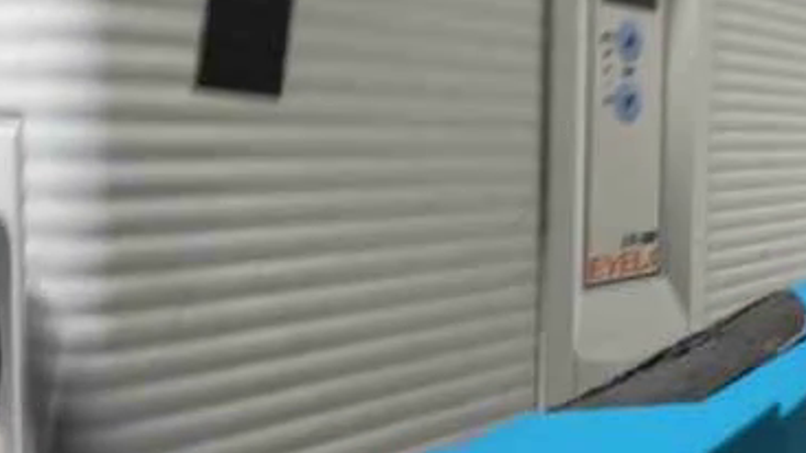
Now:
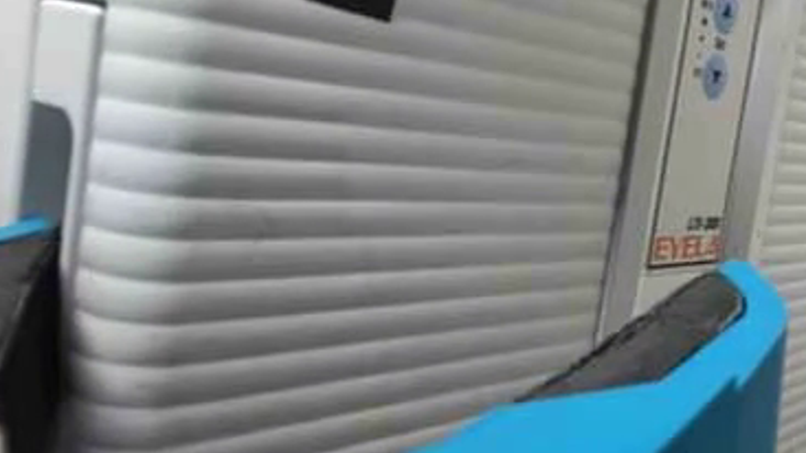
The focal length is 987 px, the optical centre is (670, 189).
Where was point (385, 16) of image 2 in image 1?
[276, 94]
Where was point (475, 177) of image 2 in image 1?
[389, 225]
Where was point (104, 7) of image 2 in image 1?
[22, 120]
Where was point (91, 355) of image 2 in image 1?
[43, 423]
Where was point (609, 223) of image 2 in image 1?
[535, 250]
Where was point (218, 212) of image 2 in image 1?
[141, 286]
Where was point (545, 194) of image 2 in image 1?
[464, 232]
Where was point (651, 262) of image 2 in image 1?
[587, 282]
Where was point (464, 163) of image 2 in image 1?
[376, 214]
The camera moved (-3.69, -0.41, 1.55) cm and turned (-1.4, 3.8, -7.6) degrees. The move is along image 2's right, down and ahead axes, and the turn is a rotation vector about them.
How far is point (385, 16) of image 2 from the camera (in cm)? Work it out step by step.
Match in image 1: (276, 94)
Lens distortion: small
Corrected for the turn = (276, 94) rotated by (1.4, -3.8, 7.6) degrees = (215, 9)
Disparity in x = 215 - 385 = -170 px
Pixels from centre = 215 - 670 = -455 px
Depth = (focal length * move right - pixels from centre * move ahead) / disparity = (987 * (-3.69) - (-455) * 1.55) / (-170) = (-3642.03 - (-705.25)) / (-170) = -2936.78 / (-170) = 17.3 cm
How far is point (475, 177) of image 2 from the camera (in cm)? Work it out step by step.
Match in image 1: (389, 225)
Lens distortion: small
Corrected for the turn = (389, 225) rotated by (1.4, -3.8, 7.6) degrees = (316, 159)
Disparity in x = 316 - 475 = -159 px
Pixels from centre = 316 - 670 = -354 px
Depth = (focal length * move right - pixels from centre * move ahead) / disparity = (987 * (-3.69) - (-354) * 1.55) / (-159) = (-3642.03 - (-548.7)) / (-159) = -3093.33 / (-159) = 19.5 cm
